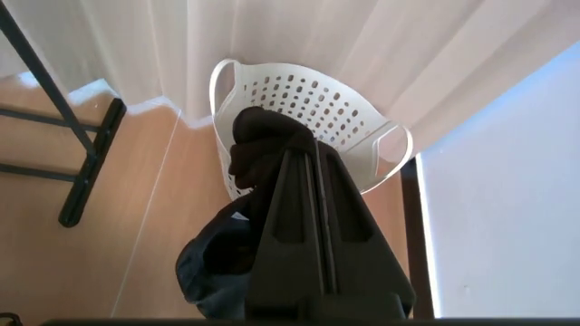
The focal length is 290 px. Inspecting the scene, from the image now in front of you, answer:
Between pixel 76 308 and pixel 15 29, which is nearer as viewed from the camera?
pixel 15 29

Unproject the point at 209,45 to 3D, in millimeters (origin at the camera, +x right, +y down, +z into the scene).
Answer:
(-197, -294, 728)

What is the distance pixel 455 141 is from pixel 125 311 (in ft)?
3.330

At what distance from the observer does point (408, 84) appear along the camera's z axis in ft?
2.467

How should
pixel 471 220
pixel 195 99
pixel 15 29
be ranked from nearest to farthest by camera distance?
pixel 15 29
pixel 471 220
pixel 195 99

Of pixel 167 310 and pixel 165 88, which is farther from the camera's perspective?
pixel 165 88

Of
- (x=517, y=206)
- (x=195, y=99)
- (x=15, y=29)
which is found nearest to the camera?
(x=15, y=29)

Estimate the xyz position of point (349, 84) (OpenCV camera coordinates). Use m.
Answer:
(0.165, -0.219, 0.810)

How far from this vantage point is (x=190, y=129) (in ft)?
3.231

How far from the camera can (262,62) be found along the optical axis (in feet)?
2.465

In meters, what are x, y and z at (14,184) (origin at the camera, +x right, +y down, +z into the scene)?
(-0.733, 0.053, 0.779)

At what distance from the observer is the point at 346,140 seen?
876mm

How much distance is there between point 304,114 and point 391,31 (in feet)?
1.168

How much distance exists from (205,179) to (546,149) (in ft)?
2.838

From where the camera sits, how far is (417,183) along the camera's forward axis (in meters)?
1.017

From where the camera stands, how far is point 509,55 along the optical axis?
651 millimetres

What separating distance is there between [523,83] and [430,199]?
1.340ft

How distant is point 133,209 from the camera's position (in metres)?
0.826

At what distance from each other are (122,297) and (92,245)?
0.157 meters

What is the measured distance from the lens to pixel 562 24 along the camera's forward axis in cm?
57.3

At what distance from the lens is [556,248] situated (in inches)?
22.47

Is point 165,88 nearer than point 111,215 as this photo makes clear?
No

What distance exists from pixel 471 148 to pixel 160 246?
901 millimetres
